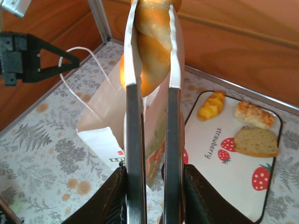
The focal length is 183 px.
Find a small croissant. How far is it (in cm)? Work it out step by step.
Location: (211, 105)
Opposite edges: (202, 121), (222, 92)
Apparent size = √((222 − 202)² + (121 − 92)²) = 35 px
True size ≈ 11.7 cm
Depth = focal length × true size ÷ apparent size = 183 × 11.7 ÷ 35 = 61.2 cm
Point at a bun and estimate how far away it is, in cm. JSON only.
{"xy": [254, 114], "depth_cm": 53.5}
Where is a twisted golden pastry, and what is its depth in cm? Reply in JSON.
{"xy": [148, 56], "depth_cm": 14.0}
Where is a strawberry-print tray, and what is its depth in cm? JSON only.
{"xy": [219, 154], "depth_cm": 52.7}
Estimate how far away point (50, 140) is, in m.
0.610
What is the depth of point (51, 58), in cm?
73.4
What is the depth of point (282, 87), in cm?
58.5
